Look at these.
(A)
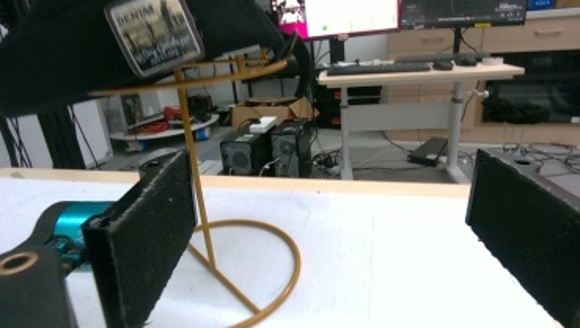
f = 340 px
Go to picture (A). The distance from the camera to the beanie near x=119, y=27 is 15 cm.
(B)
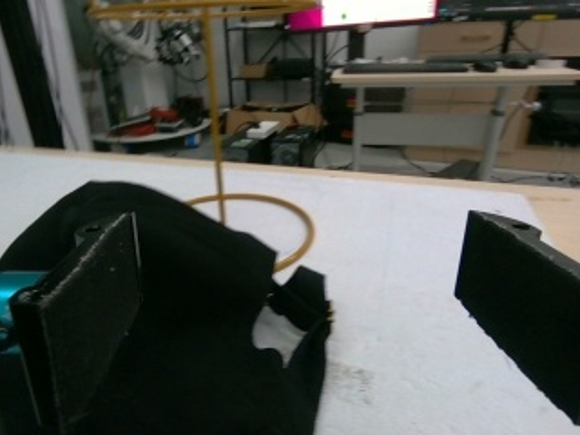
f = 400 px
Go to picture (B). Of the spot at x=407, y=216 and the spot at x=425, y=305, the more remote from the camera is the spot at x=407, y=216.
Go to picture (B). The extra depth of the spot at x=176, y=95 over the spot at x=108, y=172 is 289 cm.
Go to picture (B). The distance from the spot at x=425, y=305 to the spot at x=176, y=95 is 350 cm.
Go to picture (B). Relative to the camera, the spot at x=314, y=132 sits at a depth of 201 cm.
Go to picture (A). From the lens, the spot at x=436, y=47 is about 226 cm away.
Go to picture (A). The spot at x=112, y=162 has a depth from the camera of 259 cm.
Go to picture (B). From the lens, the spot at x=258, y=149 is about 174 cm away.
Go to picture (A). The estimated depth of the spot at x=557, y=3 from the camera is 200 cm.
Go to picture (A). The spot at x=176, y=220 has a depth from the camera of 9 cm.
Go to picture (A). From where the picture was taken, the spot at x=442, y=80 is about 134 cm away.
